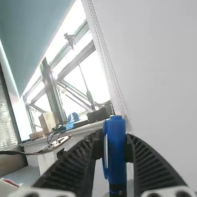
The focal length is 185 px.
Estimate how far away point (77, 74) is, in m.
1.09
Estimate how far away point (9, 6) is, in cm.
144.9
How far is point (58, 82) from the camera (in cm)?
127.9
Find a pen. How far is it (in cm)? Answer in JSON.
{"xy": [114, 156], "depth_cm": 12.2}
